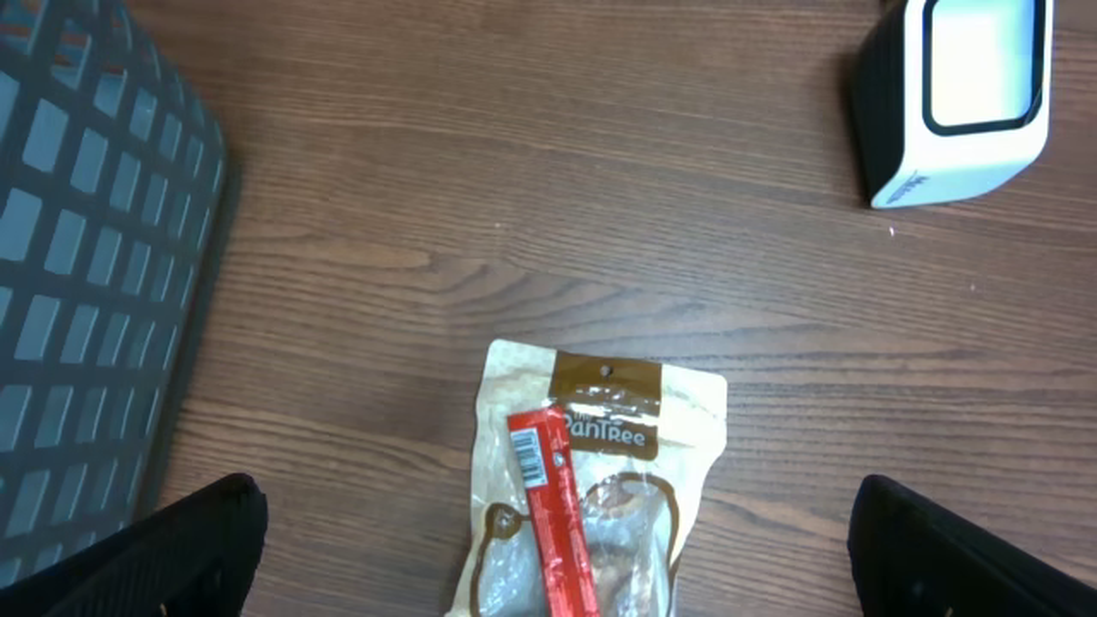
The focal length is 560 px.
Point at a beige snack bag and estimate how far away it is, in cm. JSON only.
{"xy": [645, 408], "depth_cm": 34.6}
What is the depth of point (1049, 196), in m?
0.390
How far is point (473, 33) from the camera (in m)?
0.409
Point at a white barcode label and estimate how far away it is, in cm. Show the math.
Location: (523, 437)
Edge pixels: (523, 429), (535, 487)
Span in pixels = √((535 - 523)² + (487 - 429)²) = 59 px
True span ≈ 3.4 cm
Depth = focal length × true span / span in pixels = 560 × 3.4 / 59 = 32.3 cm
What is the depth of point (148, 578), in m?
0.069
